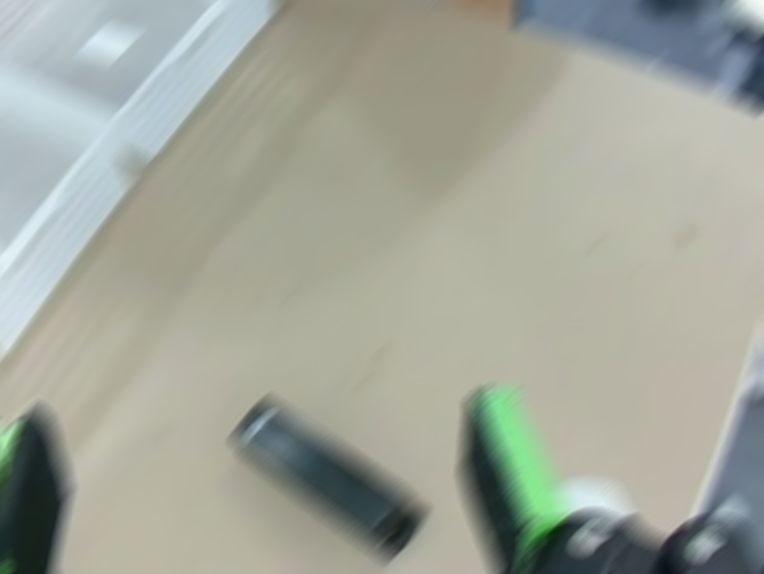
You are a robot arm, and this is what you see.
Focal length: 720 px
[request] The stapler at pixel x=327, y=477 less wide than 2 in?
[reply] Yep
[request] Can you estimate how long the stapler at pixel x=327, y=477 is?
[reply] 4.6 in
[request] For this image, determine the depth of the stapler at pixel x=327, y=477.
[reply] 15.3 in
